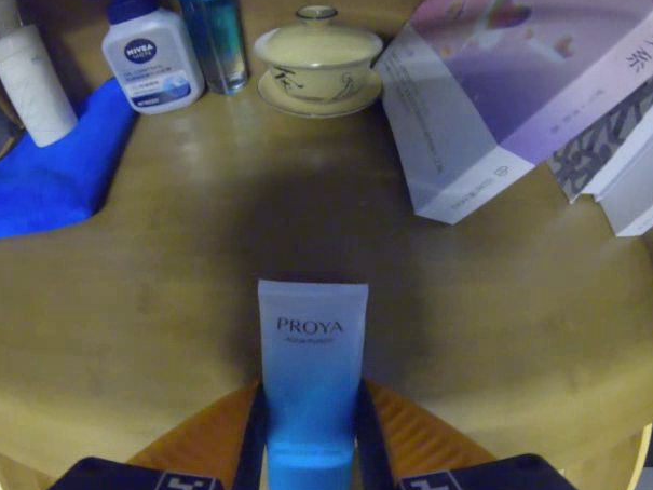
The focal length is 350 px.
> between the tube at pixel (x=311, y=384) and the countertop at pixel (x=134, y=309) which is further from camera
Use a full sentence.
Of the tube at pixel (x=311, y=384) and the countertop at pixel (x=134, y=309), the one farther from the camera is the countertop.
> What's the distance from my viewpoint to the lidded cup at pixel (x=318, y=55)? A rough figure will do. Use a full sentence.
Measured from the camera, the lidded cup at pixel (x=318, y=55) is 18 centimeters away.
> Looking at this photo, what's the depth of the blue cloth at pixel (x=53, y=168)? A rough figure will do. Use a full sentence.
The z-distance from the camera to the blue cloth at pixel (x=53, y=168) is 19 centimeters.
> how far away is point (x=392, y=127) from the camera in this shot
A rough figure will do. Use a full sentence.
The image puts point (x=392, y=127) at a depth of 21 centimeters.
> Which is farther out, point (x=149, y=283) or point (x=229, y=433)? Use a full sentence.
When point (x=149, y=283) and point (x=229, y=433) are compared by camera distance, the farther is point (x=149, y=283).
